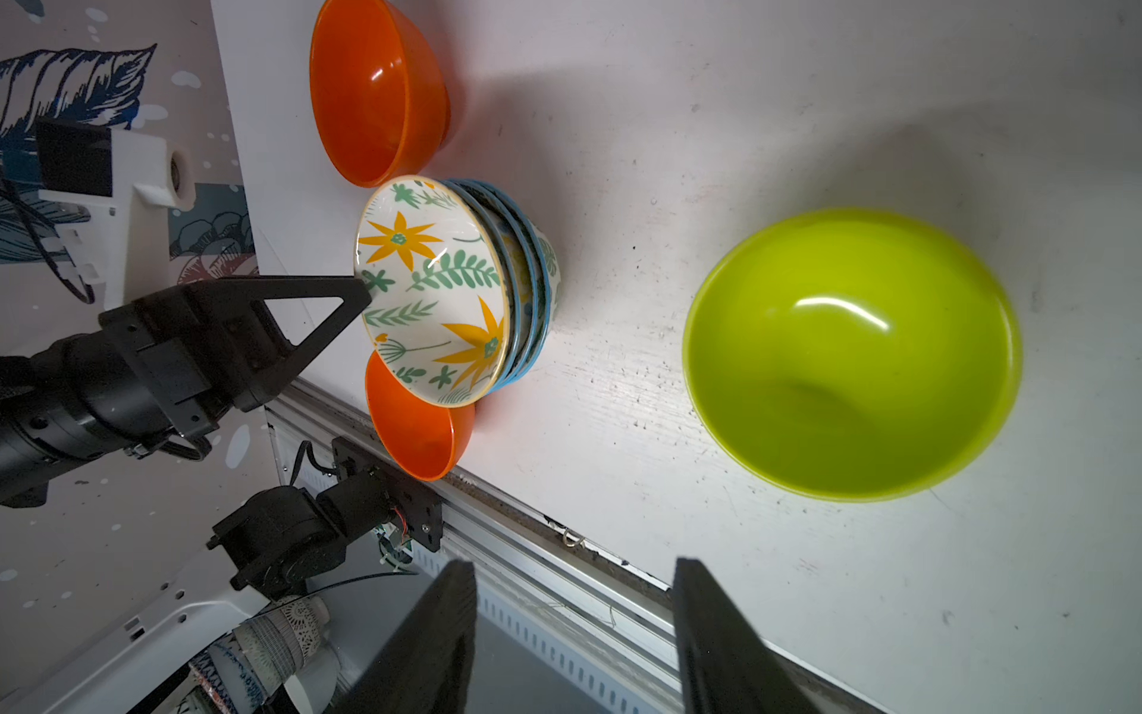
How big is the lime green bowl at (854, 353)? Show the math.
Real span ≈ 10.9 cm
Edges: (852, 209), (852, 500)
Span in the image = 500 - 209 = 291 px
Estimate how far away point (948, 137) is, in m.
0.164
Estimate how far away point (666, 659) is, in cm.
31.2
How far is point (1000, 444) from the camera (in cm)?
17.8
